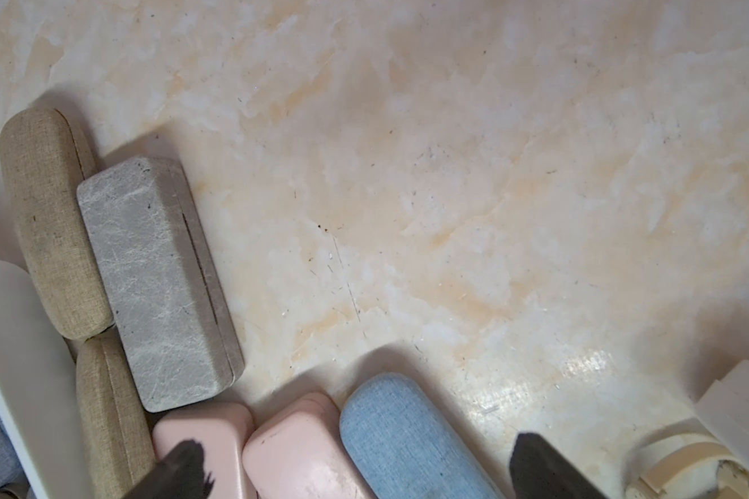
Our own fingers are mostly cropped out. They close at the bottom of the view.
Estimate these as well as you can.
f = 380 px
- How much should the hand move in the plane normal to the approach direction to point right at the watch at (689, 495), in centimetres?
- right: 20.3 centimetres, down: 13.8 centimetres
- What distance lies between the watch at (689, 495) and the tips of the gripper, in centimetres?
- roughly 26.0 centimetres
